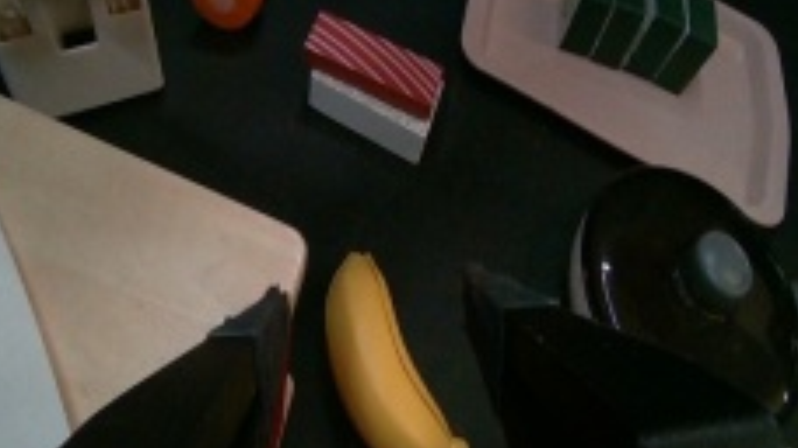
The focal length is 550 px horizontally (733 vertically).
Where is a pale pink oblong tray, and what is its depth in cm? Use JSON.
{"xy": [719, 117], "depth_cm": 38.0}
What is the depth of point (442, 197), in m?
0.319
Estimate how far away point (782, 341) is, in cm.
26.3
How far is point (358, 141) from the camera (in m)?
0.326
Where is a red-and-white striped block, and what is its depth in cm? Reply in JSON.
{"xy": [372, 75], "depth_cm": 30.2}
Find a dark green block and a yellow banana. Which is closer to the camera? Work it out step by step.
Dark green block: at (642, 19), depth ~ 35.3 cm
Yellow banana: at (397, 369), depth ~ 24.0 cm
Depths: 24.0 < 35.3
Closer to the camera: yellow banana
